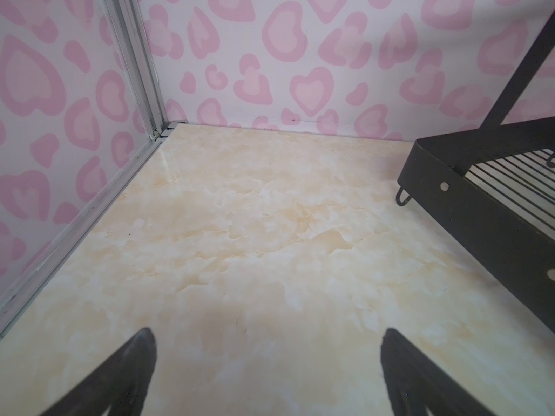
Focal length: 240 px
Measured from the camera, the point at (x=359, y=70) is 38.5 centimetres away.
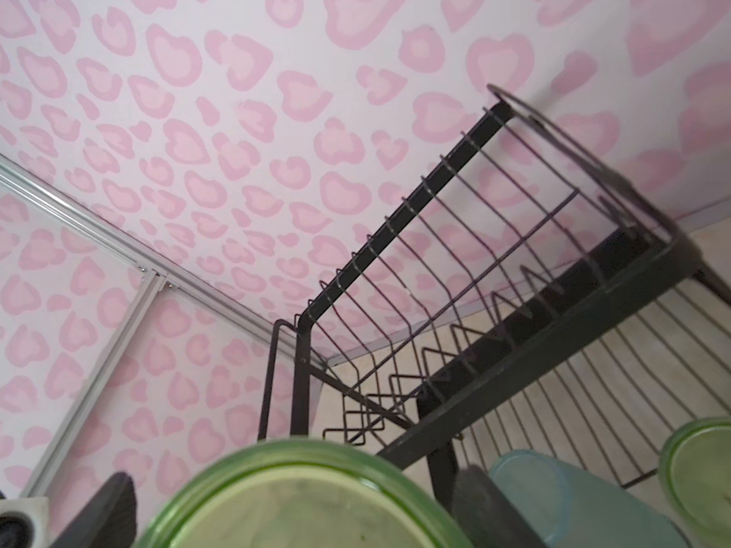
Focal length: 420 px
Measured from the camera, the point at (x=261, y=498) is 8.2 centimetres away.
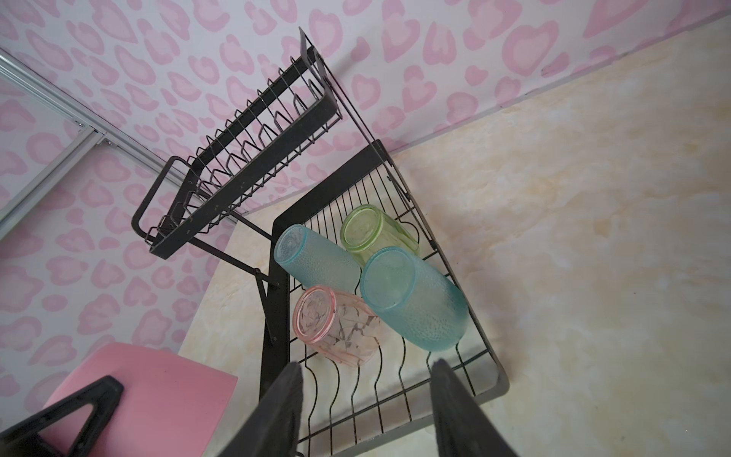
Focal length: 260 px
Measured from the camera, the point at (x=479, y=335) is 27.7 centimetres away.
